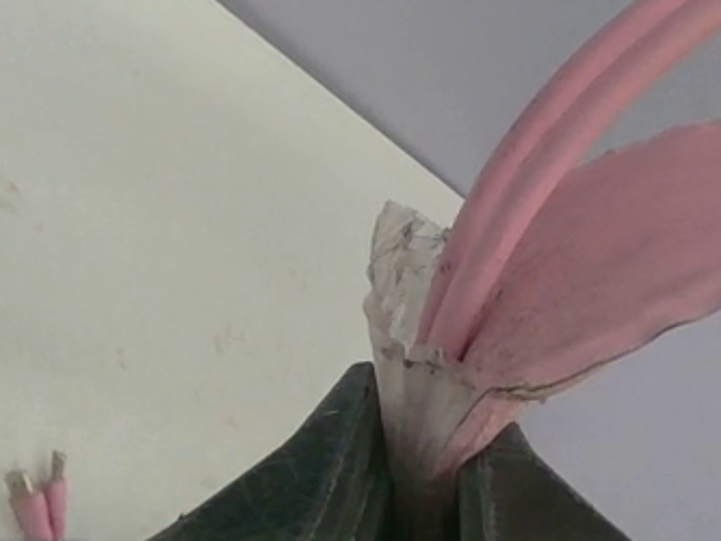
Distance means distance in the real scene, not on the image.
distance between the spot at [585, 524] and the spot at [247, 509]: 31 mm
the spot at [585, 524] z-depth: 83 mm
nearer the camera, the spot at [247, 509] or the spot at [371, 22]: the spot at [247, 509]
